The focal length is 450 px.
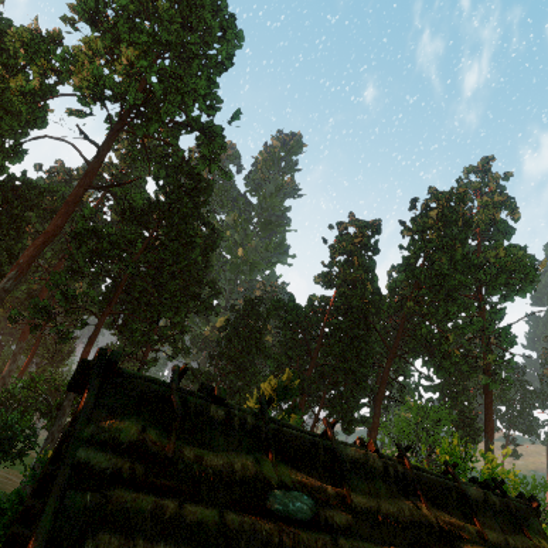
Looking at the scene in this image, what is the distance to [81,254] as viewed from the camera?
38.0 meters

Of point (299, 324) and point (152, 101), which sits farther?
point (299, 324)

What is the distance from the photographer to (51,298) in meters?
62.9

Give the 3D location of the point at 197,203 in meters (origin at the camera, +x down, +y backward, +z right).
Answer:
(-6.68, -44.54, -6.96)

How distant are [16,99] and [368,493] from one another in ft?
125

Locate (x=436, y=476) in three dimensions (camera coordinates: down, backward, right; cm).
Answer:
(519, -1105, 419)

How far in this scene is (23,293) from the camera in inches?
2460

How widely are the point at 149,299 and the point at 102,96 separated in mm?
18170

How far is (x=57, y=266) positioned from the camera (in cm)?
5681

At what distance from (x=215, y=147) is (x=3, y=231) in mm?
20501

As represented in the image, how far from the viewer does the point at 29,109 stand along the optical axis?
37219 millimetres

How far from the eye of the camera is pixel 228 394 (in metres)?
48.8

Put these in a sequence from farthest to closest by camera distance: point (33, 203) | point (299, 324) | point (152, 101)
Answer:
point (299, 324) > point (33, 203) > point (152, 101)

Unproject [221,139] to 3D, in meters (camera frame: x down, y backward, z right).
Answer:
(-12.33, -42.95, -4.53)

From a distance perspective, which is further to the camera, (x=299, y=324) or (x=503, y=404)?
(x=503, y=404)

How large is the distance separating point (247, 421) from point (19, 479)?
4356 centimetres

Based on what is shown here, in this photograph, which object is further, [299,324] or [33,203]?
[299,324]

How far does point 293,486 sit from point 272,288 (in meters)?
63.8

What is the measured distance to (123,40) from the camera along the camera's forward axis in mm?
40873

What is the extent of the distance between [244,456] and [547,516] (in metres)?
39.3

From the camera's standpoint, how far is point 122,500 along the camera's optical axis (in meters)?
6.51

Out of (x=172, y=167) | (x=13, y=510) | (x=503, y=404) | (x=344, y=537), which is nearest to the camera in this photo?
(x=344, y=537)

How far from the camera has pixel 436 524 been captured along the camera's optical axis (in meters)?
9.30
